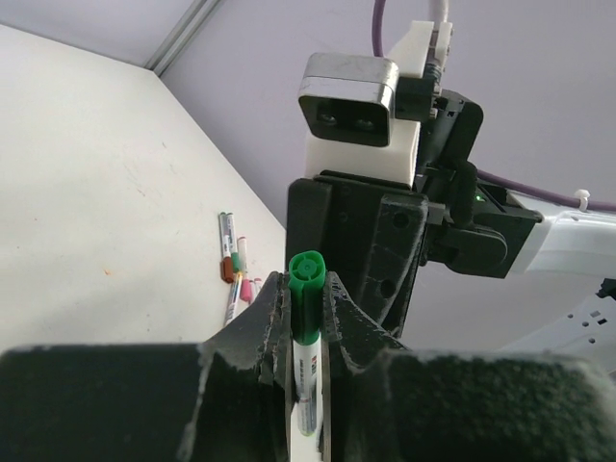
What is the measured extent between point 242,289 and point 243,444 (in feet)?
1.49

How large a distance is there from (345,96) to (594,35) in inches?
24.37

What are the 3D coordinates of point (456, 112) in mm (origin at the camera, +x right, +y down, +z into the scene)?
(94, -78, 238)

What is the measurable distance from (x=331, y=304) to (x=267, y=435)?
0.04m

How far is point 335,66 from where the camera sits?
0.536ft

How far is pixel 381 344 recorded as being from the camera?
0.257ft

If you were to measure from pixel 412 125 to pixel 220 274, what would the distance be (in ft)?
1.21

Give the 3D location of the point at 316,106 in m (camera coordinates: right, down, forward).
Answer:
(0.003, -0.058, 0.169)

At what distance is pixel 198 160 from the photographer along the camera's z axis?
2.168ft

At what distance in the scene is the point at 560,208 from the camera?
0.30m

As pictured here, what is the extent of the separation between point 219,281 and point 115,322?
0.16 metres

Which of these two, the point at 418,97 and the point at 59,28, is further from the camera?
the point at 59,28

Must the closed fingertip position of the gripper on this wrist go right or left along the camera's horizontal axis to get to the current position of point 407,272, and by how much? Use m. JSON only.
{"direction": "right", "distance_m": 0.053}

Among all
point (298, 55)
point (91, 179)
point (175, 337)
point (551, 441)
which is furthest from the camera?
point (298, 55)

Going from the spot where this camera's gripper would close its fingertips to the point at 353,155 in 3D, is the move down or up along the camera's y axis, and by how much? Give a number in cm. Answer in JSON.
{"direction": "up", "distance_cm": 5.8}

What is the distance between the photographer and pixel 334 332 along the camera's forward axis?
0.09 m

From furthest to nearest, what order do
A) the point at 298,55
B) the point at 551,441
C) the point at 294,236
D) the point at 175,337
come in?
the point at 298,55 → the point at 175,337 → the point at 294,236 → the point at 551,441

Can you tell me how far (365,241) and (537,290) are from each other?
635 millimetres

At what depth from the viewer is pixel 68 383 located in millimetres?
32

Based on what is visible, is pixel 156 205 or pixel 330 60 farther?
pixel 156 205

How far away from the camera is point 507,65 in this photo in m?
0.60

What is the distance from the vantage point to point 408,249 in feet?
0.58

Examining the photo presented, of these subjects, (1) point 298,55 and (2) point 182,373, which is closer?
(2) point 182,373

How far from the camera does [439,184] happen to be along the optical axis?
0.26m

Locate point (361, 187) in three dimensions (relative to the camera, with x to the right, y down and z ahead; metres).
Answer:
(0.025, -0.023, 0.182)

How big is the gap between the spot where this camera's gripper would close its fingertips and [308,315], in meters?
0.03

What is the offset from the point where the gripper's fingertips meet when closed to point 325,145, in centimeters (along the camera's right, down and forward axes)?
(0.9, -6.3, 4.3)
